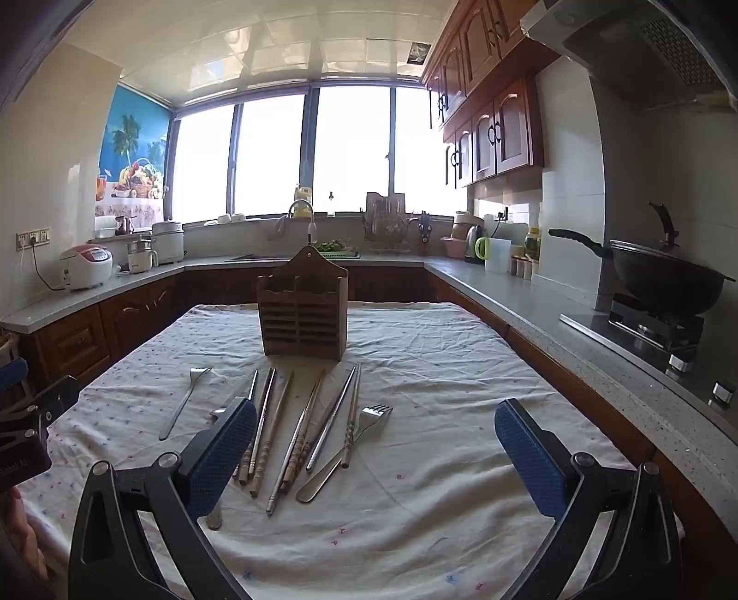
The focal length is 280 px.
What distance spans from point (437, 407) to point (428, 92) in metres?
2.29

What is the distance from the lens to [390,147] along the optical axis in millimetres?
1948

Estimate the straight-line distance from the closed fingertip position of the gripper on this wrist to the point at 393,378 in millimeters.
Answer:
296

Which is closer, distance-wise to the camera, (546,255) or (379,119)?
(546,255)

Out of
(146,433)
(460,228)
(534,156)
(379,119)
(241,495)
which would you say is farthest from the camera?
(379,119)

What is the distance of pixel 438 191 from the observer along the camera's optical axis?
206.3cm

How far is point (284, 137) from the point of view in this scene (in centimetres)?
189.6

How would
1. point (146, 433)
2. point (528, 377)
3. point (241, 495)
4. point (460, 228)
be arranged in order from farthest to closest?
point (460, 228), point (528, 377), point (146, 433), point (241, 495)

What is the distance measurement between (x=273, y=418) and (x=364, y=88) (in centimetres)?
249.6

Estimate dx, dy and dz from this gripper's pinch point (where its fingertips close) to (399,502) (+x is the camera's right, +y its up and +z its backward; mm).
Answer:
(20, -121, -75)

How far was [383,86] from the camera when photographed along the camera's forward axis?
1.76 m

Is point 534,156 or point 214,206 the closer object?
point 534,156

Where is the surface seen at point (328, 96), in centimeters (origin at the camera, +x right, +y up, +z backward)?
(-38.1, 181.7, -180.2)

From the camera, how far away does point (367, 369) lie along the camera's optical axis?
1.462ft

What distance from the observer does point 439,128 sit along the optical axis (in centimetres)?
156.9

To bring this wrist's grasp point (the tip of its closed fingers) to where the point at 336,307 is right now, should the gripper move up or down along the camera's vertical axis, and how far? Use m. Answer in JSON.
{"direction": "up", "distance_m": 0.052}

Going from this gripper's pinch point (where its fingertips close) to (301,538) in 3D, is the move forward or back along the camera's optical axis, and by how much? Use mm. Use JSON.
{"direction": "forward", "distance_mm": 34}

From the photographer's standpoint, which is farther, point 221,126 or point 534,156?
point 221,126

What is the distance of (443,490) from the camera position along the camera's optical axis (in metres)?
0.21

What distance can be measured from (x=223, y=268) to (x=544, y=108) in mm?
1738

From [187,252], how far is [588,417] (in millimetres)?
2535

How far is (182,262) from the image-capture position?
1.60m

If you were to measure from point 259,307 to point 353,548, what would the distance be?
39.7cm

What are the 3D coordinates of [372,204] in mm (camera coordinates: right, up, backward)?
(-13, 731, -1748)

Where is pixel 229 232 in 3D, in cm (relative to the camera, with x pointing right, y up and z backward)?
(-111.8, 64.7, -190.8)

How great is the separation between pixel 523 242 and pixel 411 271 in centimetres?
66.3

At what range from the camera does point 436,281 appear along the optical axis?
125.7cm
